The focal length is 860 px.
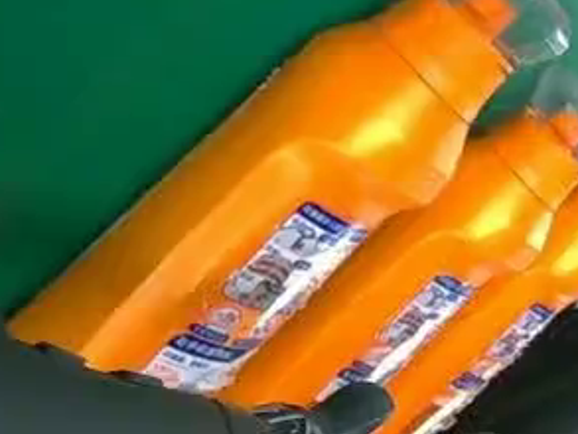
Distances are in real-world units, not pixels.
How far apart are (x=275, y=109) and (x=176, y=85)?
40 mm

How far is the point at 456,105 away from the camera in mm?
317

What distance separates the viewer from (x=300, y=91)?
31.8 cm

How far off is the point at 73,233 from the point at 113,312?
0.051m

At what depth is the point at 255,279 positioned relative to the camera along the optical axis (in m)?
0.337

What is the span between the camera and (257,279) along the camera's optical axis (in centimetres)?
33.7

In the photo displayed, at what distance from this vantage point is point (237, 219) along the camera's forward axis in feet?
1.061

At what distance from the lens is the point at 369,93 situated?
1.021 ft

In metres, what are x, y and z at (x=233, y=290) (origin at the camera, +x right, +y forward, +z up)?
(-0.019, 0.338, -0.028)

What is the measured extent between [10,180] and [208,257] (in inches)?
2.94

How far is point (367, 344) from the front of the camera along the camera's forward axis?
0.440 meters

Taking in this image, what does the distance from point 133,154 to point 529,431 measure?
46.7 cm

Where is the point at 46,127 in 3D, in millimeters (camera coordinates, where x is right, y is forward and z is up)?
(-81, 326, 31)

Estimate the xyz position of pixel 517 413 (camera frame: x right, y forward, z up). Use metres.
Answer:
(0.189, 0.688, -0.164)

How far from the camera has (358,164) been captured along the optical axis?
12.34 inches

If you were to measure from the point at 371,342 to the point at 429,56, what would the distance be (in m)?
0.179

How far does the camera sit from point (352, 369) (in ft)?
1.476
